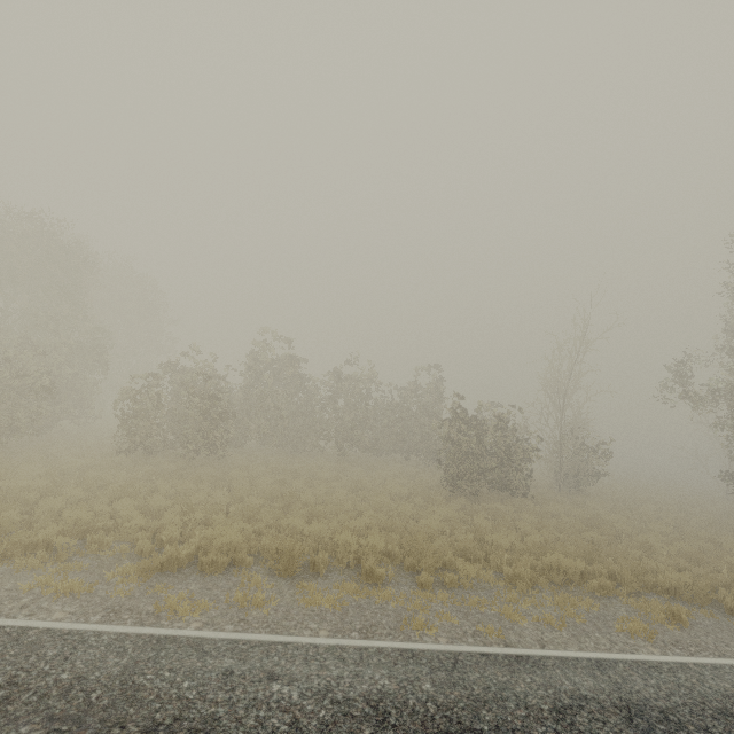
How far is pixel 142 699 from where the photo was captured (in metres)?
4.00

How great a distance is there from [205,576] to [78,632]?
2.41 metres

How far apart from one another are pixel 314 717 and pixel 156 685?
1.86m

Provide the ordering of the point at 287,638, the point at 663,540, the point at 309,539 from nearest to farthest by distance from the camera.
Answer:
the point at 287,638 → the point at 309,539 → the point at 663,540

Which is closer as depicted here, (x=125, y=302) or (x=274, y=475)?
(x=274, y=475)

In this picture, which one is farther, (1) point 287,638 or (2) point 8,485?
(2) point 8,485

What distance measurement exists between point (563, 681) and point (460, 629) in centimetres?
176

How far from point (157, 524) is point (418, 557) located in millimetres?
6496

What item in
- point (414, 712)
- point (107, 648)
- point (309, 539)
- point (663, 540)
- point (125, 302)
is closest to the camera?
point (414, 712)

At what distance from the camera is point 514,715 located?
4.43 meters

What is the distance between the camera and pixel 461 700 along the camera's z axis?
4566 mm

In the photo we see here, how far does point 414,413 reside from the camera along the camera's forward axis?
85.6 ft

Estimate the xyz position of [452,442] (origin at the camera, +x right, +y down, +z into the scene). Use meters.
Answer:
(4.09, 3.59, 17.56)

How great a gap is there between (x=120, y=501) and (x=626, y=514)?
2025cm

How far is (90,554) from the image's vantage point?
754 centimetres

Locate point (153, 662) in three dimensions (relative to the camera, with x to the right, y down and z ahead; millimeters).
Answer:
(-2666, 3681, 4574)

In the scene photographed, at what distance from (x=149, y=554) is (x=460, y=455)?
41.6ft

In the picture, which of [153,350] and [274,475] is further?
[153,350]

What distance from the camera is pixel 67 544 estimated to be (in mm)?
7875

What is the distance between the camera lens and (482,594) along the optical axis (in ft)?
26.1

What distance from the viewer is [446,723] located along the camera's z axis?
4.18m

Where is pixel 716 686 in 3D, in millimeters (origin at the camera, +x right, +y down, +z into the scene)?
(5237, 4790, 5504)

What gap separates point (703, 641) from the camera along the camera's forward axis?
713 cm
